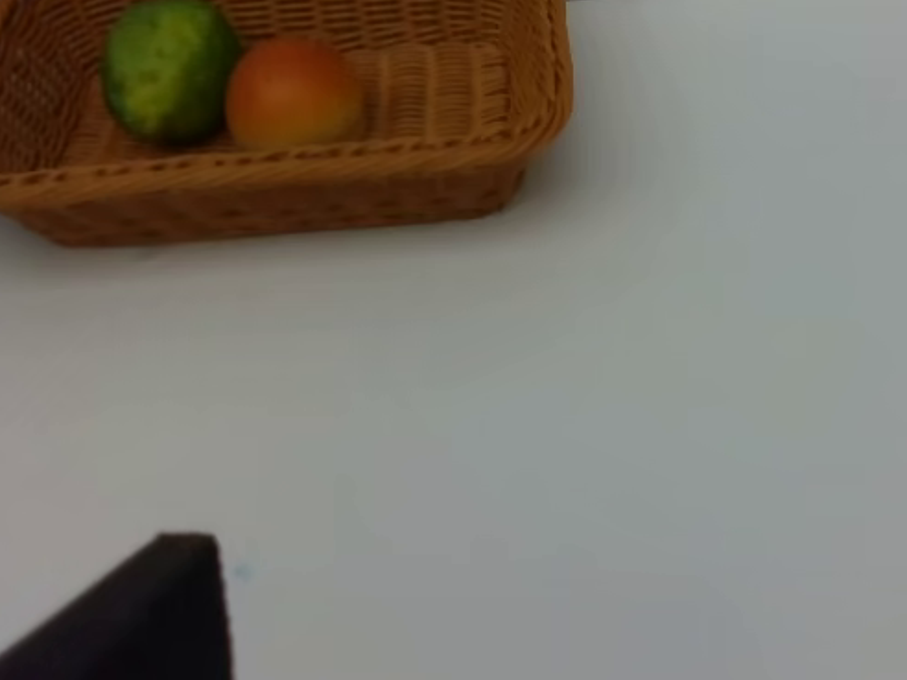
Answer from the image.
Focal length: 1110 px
In which direction and by how much should the end effector translate sideways to align with the tan basket at (441, 179)? Answer in a sentence.
The lateral shift required before the jaws line up with the tan basket at (441, 179) is 5.8 centimeters left.
Say how far the tool tip is from the peach at (294, 93). Tell me briefly.
Distance from the fingertips to the peach at (294, 93): 42.2 centimeters.
How far to the side of the end effector does the citrus fruit at (170, 67) lie? Answer in a sentence.
The side-to-side move that centers the gripper on the citrus fruit at (170, 67) is 18.2 centimeters left.
how far in front of the tool tip is the citrus fruit at (170, 67), along the approach
Answer in a sentence.
Along the tool axis, the citrus fruit at (170, 67) sits beyond the tool tip by 40.9 centimeters.
How far ahead of your fingertips is the tan basket at (441, 179), counting only the way the gripper faces? Answer in a sentence.
Ignoring sideways offset, the tan basket at (441, 179) is ahead of the fingertips along the approach axis by 37.1 centimeters.
